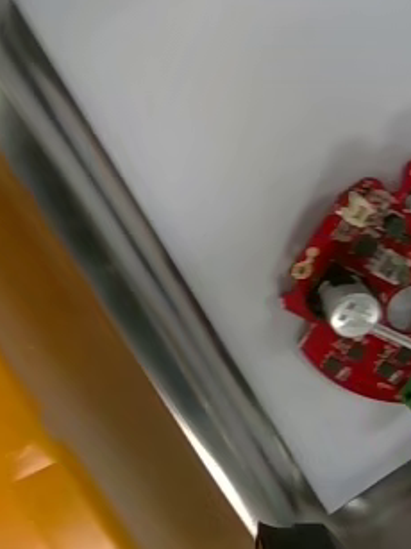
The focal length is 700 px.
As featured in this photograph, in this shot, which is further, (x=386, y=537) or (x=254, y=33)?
(x=386, y=537)

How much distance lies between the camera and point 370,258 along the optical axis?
0.235m

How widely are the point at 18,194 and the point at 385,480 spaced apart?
16.8cm

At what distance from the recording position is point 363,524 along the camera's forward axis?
266mm

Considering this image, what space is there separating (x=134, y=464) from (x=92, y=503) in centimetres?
7.5

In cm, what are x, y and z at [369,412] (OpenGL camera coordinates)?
(5.7, -4.8, -26.4)

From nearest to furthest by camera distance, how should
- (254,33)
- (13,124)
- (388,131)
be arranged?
(13,124) < (254,33) < (388,131)

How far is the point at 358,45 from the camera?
0.724 feet

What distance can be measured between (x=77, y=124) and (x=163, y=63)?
0.032 meters

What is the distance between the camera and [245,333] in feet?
0.797

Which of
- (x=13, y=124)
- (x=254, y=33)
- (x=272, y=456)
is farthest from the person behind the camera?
(x=272, y=456)

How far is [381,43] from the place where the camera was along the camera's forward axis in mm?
222

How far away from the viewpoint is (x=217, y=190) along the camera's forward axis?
0.225 m

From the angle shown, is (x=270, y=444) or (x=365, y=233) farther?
(x=270, y=444)

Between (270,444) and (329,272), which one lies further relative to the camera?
(270,444)

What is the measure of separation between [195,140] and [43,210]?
55 millimetres

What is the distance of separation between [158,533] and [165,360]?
0.275 ft

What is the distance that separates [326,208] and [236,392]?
69mm

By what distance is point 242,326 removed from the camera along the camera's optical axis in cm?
24.2

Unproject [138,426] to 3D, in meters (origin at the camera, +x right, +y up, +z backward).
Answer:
(-0.024, -0.052, -0.246)

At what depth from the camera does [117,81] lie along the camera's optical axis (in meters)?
0.206

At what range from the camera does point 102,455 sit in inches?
9.73

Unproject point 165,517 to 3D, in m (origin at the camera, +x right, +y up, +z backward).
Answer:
(-0.015, -0.087, -0.261)
